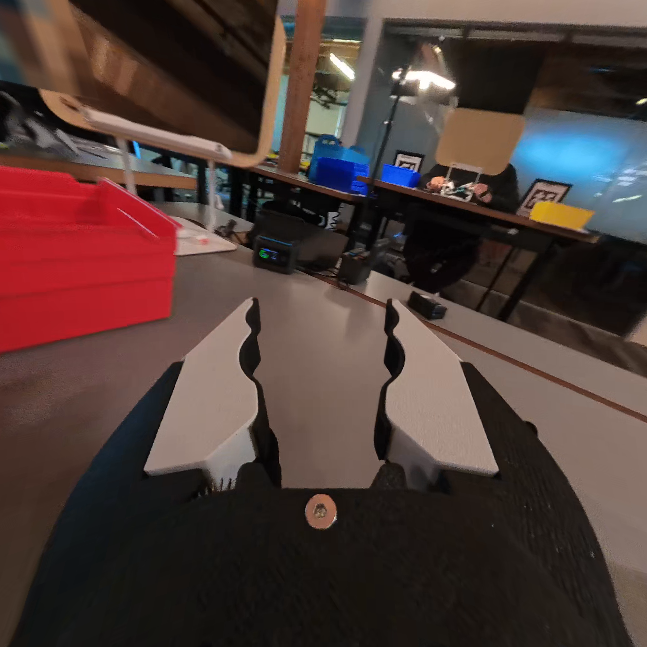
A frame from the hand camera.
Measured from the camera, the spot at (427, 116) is 320.0 centimetres away.
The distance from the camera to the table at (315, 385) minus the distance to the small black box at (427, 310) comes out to -20.0 centimetres.
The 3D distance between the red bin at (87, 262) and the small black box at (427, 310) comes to 43.9 centimetres.
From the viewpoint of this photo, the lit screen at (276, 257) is 47.3 centimetres away.
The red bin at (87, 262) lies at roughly 21.2 centimetres from the camera.
